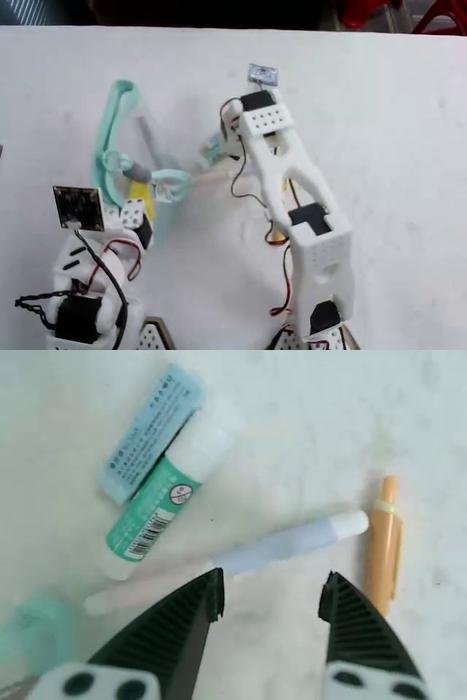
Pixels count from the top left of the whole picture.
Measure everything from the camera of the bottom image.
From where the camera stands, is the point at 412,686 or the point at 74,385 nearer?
the point at 412,686

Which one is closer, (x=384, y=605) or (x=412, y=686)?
(x=412, y=686)

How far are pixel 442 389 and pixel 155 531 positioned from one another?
5.19 inches

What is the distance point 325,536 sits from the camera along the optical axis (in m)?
0.153

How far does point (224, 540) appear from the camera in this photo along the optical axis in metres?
0.162

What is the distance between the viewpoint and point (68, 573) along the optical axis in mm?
176

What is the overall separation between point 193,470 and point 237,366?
47 mm

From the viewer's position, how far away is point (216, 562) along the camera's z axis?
165 millimetres

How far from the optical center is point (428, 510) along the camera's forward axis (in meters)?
0.147

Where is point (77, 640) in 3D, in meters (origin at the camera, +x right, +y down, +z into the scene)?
(-0.094, 0.067, 0.190)

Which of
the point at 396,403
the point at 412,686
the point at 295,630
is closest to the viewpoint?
the point at 412,686

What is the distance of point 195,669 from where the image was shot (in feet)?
0.336

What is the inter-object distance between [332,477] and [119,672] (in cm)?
11.3

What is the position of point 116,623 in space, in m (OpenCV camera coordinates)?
(-0.069, 0.055, 0.184)

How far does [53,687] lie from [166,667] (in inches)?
0.95

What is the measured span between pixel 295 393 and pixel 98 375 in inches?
3.26

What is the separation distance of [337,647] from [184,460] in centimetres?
8.7

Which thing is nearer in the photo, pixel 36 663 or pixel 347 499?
pixel 347 499

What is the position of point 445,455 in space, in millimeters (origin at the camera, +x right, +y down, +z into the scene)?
(86, -29, 138)

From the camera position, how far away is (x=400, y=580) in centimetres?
15.9

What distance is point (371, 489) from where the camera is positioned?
0.479 feet

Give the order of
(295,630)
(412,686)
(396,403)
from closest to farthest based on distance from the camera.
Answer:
(412,686) < (396,403) < (295,630)

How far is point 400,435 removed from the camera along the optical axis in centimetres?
13.8
